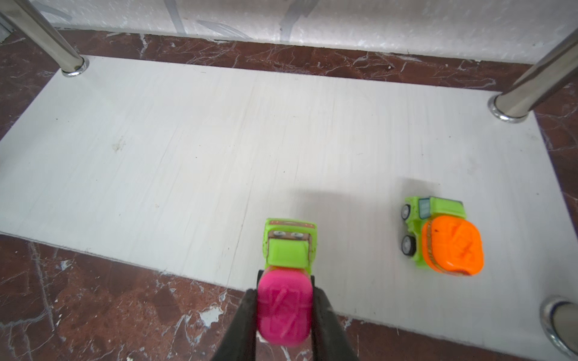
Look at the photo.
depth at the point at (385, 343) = 0.178 m
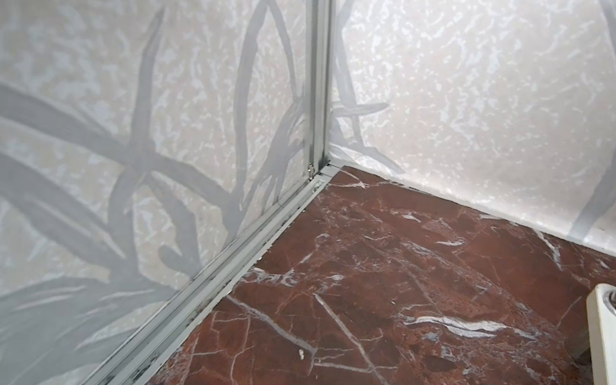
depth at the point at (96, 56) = 0.259 m
